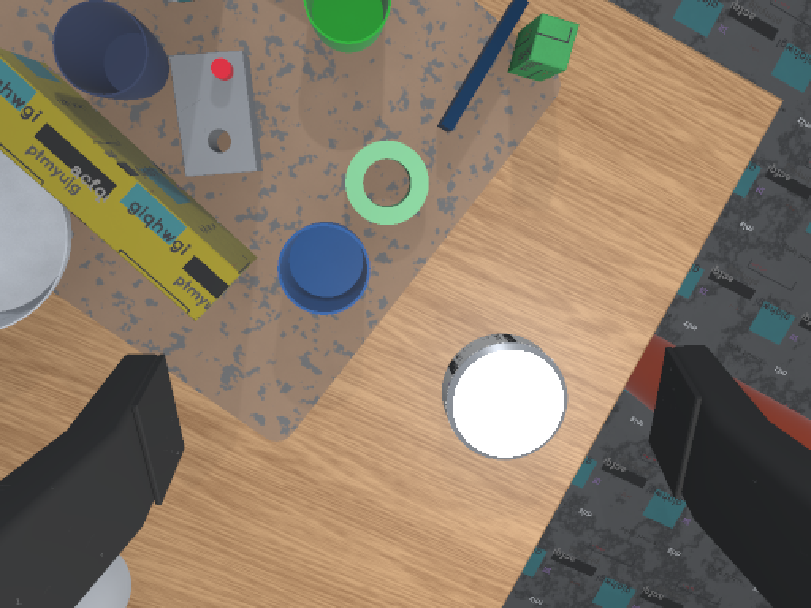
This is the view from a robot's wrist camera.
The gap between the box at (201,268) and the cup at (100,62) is 0.5 inches.
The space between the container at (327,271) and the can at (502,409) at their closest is 3.3 inches.
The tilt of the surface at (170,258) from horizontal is 0 deg.
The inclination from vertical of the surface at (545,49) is 90 deg.
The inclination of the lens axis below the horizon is 78 deg.
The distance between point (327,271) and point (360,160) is 3.2 inches.
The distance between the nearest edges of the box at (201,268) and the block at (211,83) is 0.5 inches.
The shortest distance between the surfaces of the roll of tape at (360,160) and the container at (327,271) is 0.5 inches.
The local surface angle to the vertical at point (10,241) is 90 deg.
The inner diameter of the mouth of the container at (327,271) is 2.2 inches.
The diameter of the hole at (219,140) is 0.6 inches.
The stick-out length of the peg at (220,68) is 0.5 inches.
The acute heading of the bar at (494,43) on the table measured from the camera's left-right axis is 59 deg.
